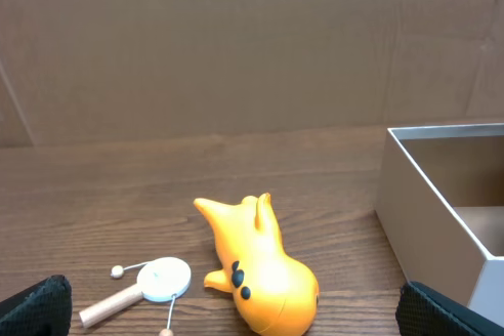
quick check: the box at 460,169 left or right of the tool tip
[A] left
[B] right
B
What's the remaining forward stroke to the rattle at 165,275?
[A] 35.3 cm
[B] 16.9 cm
B
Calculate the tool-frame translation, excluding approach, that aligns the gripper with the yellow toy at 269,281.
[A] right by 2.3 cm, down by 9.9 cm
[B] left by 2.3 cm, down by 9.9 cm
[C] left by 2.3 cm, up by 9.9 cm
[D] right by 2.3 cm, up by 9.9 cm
A
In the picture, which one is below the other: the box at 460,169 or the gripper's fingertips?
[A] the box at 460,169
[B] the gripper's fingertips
B
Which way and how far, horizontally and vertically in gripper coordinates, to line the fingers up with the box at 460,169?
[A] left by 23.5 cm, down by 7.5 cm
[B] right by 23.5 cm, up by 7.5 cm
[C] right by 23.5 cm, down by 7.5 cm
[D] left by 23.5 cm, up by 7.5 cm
C
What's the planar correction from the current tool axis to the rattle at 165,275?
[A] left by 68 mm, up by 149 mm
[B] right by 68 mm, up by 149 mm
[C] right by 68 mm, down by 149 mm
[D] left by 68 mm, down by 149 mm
D
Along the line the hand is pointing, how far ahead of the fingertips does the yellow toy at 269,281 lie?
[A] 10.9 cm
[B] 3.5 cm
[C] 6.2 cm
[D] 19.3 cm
A
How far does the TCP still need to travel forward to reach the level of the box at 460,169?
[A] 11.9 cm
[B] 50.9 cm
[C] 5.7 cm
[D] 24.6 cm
D
